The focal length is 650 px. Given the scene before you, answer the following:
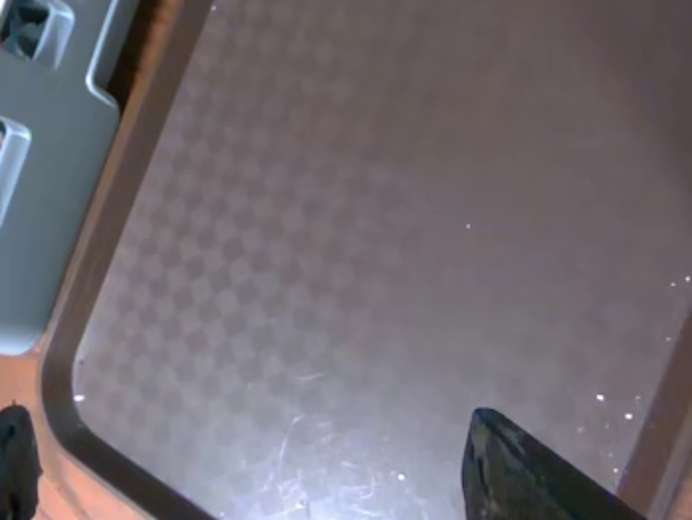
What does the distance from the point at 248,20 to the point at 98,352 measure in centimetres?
21.0

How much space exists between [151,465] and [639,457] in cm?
22.9

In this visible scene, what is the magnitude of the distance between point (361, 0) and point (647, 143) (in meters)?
0.151

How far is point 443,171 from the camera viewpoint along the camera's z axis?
308 mm

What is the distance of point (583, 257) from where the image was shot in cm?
28.4

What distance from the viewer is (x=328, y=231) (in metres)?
0.323

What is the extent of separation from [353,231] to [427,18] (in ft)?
0.362

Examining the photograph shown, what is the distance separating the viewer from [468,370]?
0.294 meters

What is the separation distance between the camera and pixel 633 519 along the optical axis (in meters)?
0.074

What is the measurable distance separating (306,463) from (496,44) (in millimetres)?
216

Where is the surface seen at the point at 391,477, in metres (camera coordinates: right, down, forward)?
(0.019, 0.096, 0.298)

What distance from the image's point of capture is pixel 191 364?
340 millimetres

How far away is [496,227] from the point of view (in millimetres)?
298

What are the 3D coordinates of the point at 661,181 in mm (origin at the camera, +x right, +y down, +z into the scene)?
(124, -32, 279)

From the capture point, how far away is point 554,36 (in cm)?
29.9

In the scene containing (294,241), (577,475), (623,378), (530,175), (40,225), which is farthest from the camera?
(40,225)

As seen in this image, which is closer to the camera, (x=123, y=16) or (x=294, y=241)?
(x=294, y=241)

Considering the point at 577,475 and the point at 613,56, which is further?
the point at 613,56

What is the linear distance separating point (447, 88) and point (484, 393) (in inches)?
5.53

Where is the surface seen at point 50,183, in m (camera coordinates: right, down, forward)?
(-0.170, -0.044, 0.348)

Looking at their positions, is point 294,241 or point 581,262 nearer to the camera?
point 581,262

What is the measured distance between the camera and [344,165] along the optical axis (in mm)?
325

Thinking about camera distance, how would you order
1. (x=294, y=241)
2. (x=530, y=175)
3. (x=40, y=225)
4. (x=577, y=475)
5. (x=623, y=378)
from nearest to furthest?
(x=577, y=475) → (x=623, y=378) → (x=530, y=175) → (x=294, y=241) → (x=40, y=225)
